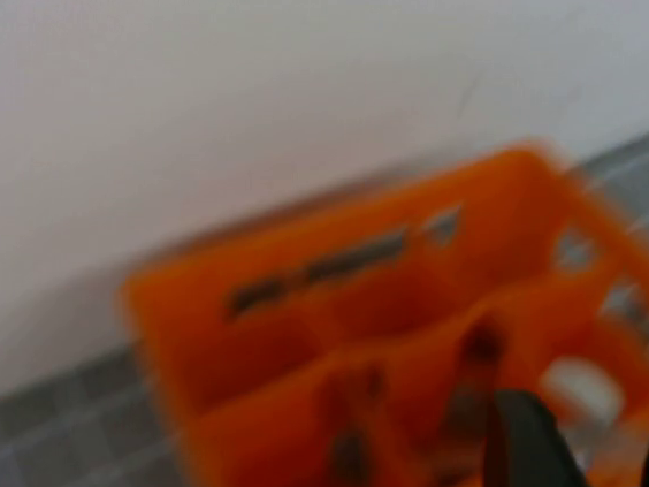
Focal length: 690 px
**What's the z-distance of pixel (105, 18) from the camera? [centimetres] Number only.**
27.4

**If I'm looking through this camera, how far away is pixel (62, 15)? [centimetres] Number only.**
26.6

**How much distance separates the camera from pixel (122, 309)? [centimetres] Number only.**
41.9

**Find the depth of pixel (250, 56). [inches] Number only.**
12.4

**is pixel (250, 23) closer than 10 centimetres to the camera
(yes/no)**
No

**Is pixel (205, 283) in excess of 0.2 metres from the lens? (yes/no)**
Yes

